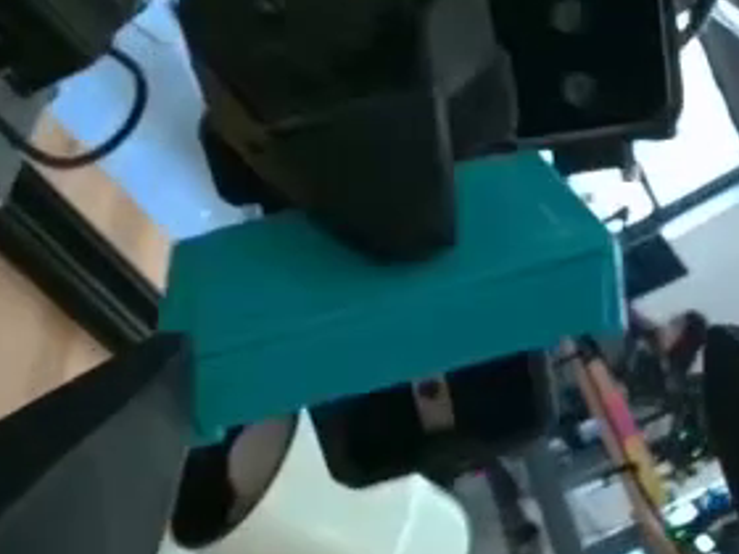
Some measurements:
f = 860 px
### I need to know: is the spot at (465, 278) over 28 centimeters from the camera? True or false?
false

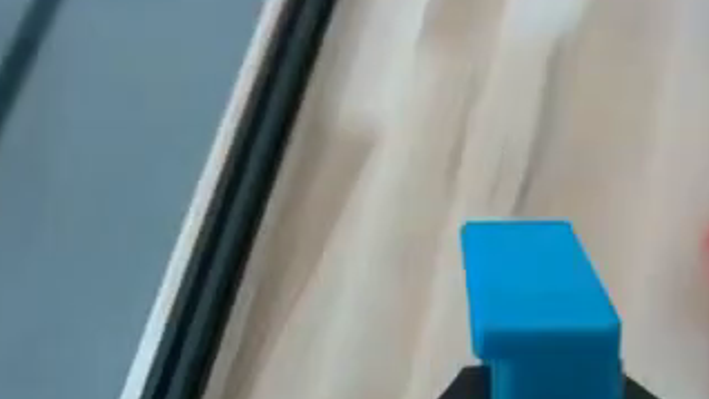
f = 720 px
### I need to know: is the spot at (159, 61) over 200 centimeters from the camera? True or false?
false

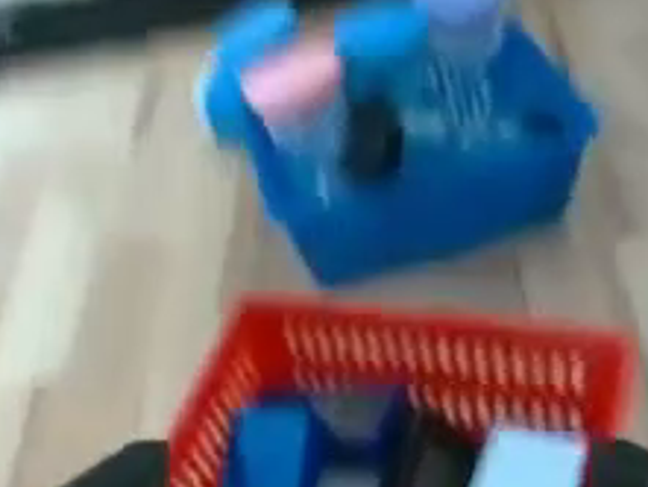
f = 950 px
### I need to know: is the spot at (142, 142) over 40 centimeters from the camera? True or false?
true

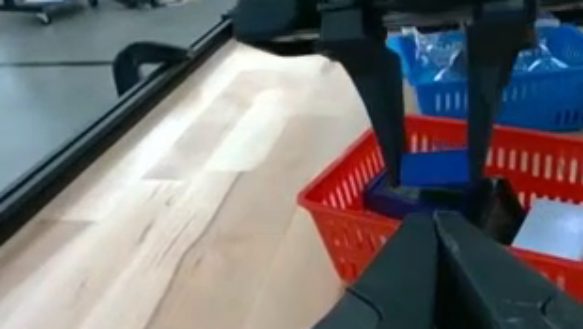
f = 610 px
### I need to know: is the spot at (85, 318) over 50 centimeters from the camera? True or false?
false

